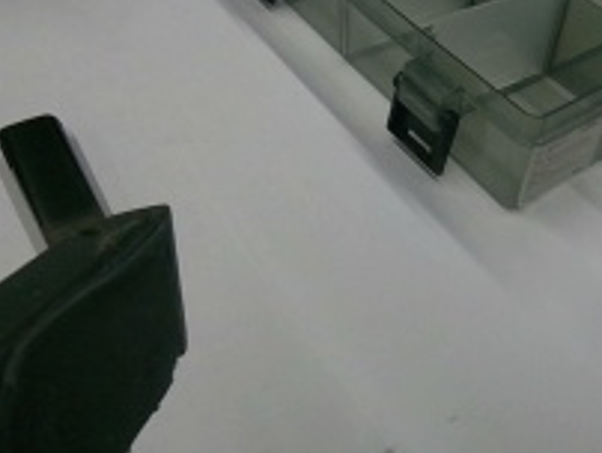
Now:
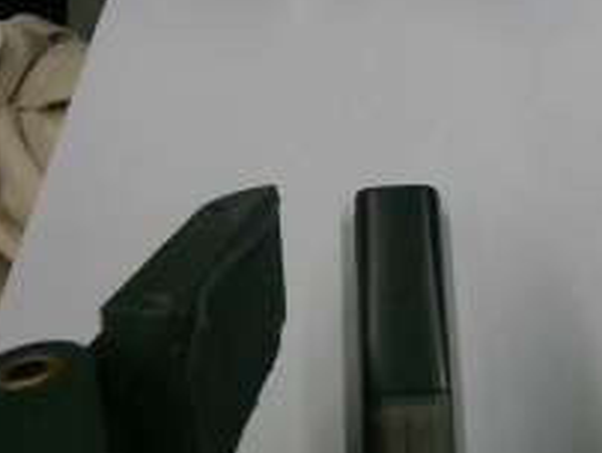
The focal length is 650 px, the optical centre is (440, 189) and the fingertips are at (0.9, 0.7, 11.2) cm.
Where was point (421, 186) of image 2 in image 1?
[44, 117]
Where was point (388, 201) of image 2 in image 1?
[24, 133]
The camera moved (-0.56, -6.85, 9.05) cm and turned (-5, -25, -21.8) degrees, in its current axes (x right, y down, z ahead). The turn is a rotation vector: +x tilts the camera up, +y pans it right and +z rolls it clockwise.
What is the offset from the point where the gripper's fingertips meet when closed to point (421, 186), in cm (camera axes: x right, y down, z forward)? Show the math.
In image 1: (44, 117)
Lens distortion: small
Corrected for the turn = (44, 117) rotated by (5, 25, 21.8) degrees = (414, -4)
Disparity in y = -4 - 186 = -190 px
Pixels from centre = -4 - 189 = -193 px
Depth = (focal length * move down - pixels from centre * move ahead) / disparity = (650 * (-6.85) - (-193) * 9.05) / (-190) = (-4452.5 - (-1746.65)) / (-190) = -2705.85 / (-190) = 14.2 cm
Right of the camera = (x - centre x) * depth / focal length = (421 - 440) * 14.2 / 650 = -0.4 cm
Down from the camera = (y - centre y) * depth / focal length = (186 - 189) * 14.2 / 650 = -0.1 cm
Offset = (right, down, depth) - fingertips = (-0.4, -0.1, 14.2) - (0.9, 0.7, 11.2) = (-1.3, -0.8, 3.0) cm
If I closed now, would that point be between the fingertips? no
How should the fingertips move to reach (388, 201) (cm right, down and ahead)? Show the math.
In image 1: (24, 133)
Lens distortion: small
Corrected for the turn = (24, 133) rotated by (5, 25, 21.8) degrees = (395, 5)
Disparity in y = 5 - 201 = -196 px
Pixels from centre = 5 - 189 = -184 px
Depth = (focal length * move down - pixels from centre * move ahead) / disparity = (650 * (-6.85) - (-184) * 9.05) / (-196) = (-4452.5 - (-1665.2)) / (-196) = -2787.3 / (-196) = 14.2 cm
Right of the camera = (x - centre x) * depth / focal length = (388 - 440) * 14.2 / 650 = -1.1 cm
Down from the camera = (y - centre y) * depth / focal length = (201 - 189) * 14.2 / 650 = 0.3 cm
Offset = (right, down, depth) - fingertips = (-1.1, 0.3, 14.2) - (0.9, 0.7, 11.2) = (-2.0, -0.4, 3.0) cm
If I closed now, would that point be between the fingertips? no
